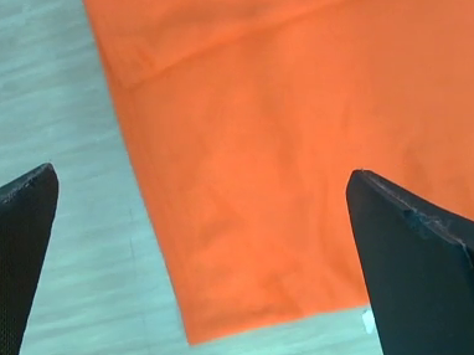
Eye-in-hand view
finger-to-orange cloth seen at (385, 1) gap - 10 inches
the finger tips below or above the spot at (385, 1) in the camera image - below
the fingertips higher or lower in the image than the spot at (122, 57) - lower
